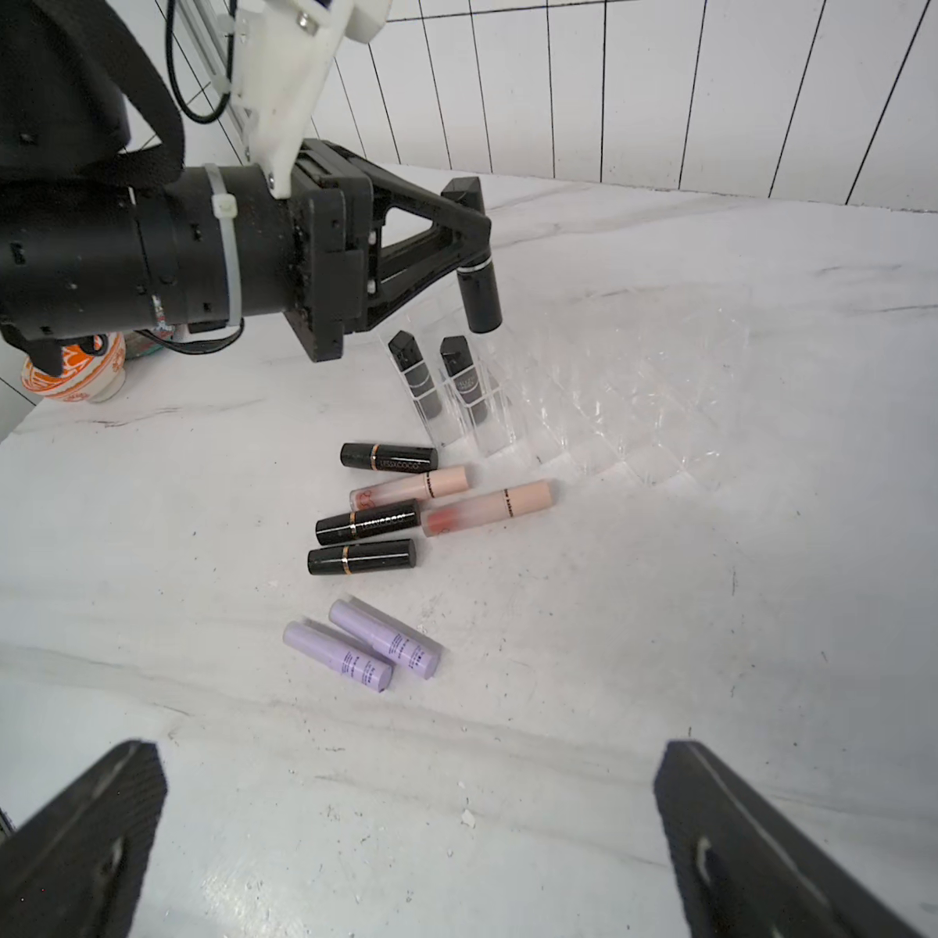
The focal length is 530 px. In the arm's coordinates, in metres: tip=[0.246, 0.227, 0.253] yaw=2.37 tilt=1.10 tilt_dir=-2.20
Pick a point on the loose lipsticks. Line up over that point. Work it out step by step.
Loose lipsticks: pixel (367, 520)
Spot straight below the gripper: (532, 838)
Error right in the picture ≈ -0.095 m
Error up in the picture ≈ 0.184 m
Picture right, in the arm's axes = (cos(yaw), sin(yaw)) = (cos(2.37), sin(2.37)) = (-0.717, 0.697)
Picture up, in the arm's axes = (-sin(yaw), cos(yaw)) = (-0.697, -0.717)
Move = error right × picture right + error up × picture up = -0.095 × (-0.717, 0.697) + 0.184 × (-0.697, -0.717) = (-0.060, -0.198) m
New position = tip + move = (0.246, 0.227) + (-0.060, -0.198) = (0.186, 0.029) m
Length of the move = √((-0.060)² + (-0.198)²) = 0.207 m
Already lined up (within 0.02 m)? 0.207 ≥ 0.02, so no
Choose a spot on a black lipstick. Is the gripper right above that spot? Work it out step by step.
Black lipstick: pixel (481, 298)
Spot straight below the gripper: (532, 838)
Error right in the picture ≈ 0.015 m (measured parallel to the ground, though from here the point appears left of the landing spot)
Error up in the picture ≈ 0.220 m
Picture right, in the arm's axes = (cos(yaw), sin(yaw)) = (cos(2.37), sin(2.37)) = (-0.717, 0.697)
Picture up, in the arm's axes = (-sin(yaw), cos(yaw)) = (-0.697, -0.717)
Move = error right × picture right + error up × picture up = 0.015 × (-0.717, 0.697) + 0.220 × (-0.697, -0.717) = (-0.164, -0.147) m
New position = tip + move = (0.246, 0.227) + (-0.164, -0.147) = (0.082, 0.080) m
Length of the move = √((-0.164)² + (-0.147)²) = 0.220 m
Lined up (within 0.02 m)? 0.220 ≥ 0.02, so no
